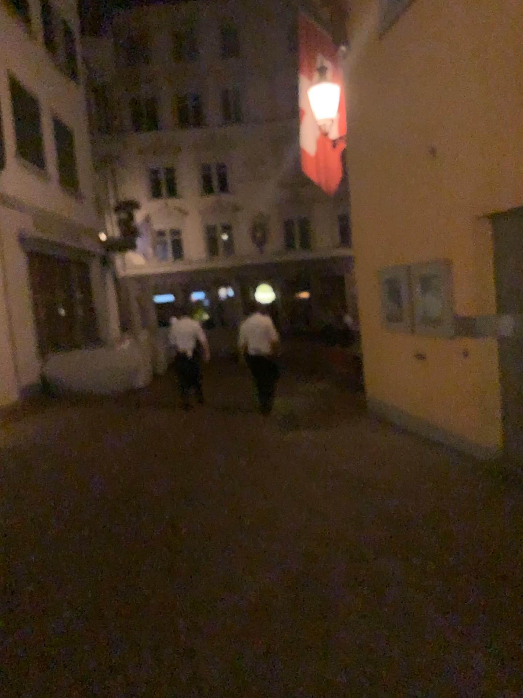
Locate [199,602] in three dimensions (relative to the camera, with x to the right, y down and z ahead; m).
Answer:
(-0.32, 1.36, 3.08)

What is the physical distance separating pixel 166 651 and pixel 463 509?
2.29 meters

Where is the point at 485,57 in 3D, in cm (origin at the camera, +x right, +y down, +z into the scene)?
(165, -209, 435)

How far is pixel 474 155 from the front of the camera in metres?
4.60

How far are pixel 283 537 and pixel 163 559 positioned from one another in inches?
30.8

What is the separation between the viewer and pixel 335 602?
117 inches

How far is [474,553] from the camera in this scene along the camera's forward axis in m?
3.37

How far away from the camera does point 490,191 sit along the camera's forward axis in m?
4.48

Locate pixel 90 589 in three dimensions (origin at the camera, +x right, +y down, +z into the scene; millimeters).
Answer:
(-960, 1393, 3330)

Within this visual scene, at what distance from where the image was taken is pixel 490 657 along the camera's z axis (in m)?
2.44

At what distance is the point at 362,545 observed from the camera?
364cm

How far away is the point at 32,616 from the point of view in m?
3.10

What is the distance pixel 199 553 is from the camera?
12.1ft

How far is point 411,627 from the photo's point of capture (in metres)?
2.69
